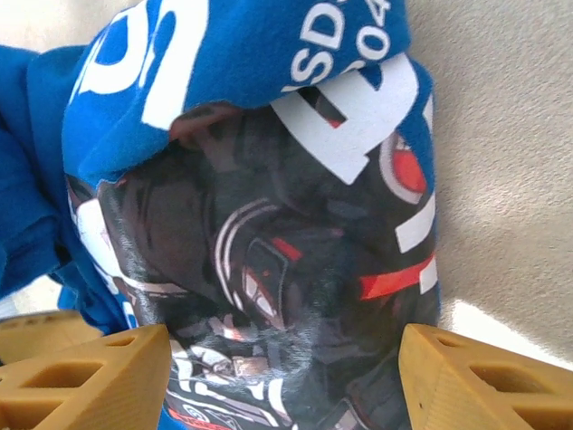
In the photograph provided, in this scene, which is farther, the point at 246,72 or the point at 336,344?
the point at 336,344

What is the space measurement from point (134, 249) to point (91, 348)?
0.90 inches

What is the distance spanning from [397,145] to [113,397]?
0.074 metres

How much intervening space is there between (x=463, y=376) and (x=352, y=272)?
29mm

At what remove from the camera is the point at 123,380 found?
69mm

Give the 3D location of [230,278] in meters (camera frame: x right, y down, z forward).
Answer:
(-0.013, 0.015, 0.084)

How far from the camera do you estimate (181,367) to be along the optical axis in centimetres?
9.7

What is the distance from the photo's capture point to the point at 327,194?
7.6cm

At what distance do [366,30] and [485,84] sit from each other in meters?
0.034

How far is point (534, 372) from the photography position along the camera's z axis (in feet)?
0.223

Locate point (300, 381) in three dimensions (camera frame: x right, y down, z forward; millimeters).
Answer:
(4, 43, 92)

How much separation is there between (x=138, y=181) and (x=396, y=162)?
5.6cm

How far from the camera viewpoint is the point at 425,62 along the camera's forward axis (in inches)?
3.42

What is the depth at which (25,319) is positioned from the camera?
0.222 m

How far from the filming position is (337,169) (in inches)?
2.94

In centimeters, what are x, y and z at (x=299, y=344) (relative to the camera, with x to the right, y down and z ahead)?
(0.3, 3.2, 8.8)

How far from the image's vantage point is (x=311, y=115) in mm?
72

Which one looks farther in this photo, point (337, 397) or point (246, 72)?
point (337, 397)

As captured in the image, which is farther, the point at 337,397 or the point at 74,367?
the point at 337,397

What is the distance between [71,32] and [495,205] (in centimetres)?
21.2

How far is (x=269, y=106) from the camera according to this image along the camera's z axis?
7.3 cm
